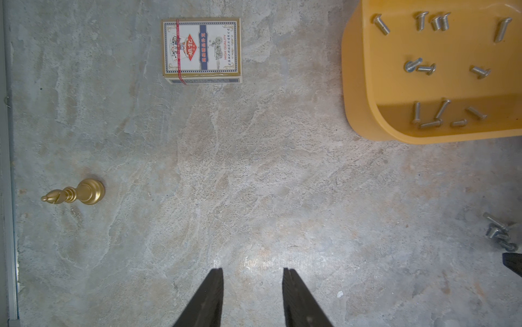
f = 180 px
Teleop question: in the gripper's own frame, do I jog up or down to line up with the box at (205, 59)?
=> Up
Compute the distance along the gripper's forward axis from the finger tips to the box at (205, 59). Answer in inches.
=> 6.6 inches
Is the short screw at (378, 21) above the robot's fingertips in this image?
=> Yes
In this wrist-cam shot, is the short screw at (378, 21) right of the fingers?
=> Yes
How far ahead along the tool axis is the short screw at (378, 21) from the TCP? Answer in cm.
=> 19.7 centimetres
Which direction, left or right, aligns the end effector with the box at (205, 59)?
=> Left
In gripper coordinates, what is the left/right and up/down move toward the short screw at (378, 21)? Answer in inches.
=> 5.6 inches right, then 5.4 inches up
